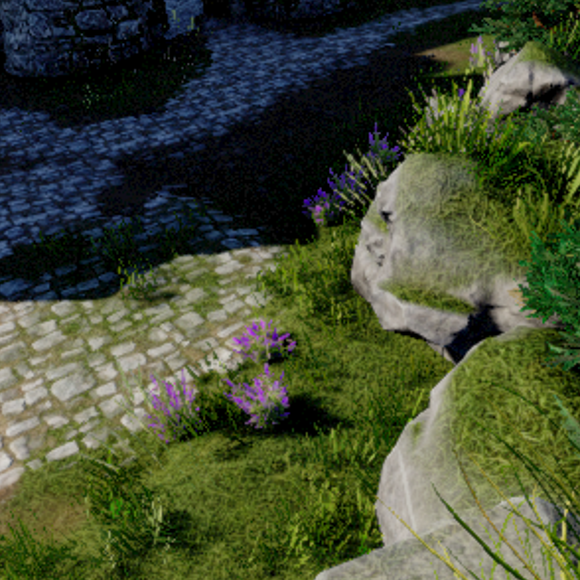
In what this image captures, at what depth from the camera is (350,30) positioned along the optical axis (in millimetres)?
21071

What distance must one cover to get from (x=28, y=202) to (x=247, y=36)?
12.0 meters

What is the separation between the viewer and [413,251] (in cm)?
590

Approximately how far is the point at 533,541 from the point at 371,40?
19736mm

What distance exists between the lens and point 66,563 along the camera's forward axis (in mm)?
5197

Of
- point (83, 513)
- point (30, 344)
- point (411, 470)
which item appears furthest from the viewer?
point (30, 344)

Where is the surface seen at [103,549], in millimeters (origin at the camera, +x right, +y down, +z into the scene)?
(-1565, 2199, 5143)

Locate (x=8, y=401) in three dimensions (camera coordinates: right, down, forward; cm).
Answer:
(-341, 139, 763)

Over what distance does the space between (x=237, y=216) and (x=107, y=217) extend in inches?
89.5

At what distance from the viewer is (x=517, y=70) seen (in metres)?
8.66

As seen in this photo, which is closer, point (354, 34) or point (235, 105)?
point (235, 105)

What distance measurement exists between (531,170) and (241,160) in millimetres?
8778

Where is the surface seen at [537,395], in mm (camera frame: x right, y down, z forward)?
(1564, 680, 3901)

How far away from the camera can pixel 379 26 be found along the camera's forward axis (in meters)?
21.3

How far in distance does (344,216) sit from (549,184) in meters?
4.97

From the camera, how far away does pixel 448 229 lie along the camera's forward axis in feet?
19.5

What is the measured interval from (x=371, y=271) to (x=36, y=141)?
11252 millimetres

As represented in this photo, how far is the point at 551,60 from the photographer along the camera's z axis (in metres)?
8.64

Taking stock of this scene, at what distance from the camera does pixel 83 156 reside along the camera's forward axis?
1445 cm

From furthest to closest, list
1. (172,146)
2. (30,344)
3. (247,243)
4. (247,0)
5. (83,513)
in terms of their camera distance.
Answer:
(247,0), (172,146), (247,243), (30,344), (83,513)

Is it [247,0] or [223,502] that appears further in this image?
[247,0]

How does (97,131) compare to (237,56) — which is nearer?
(97,131)

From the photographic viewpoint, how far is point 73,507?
619 centimetres
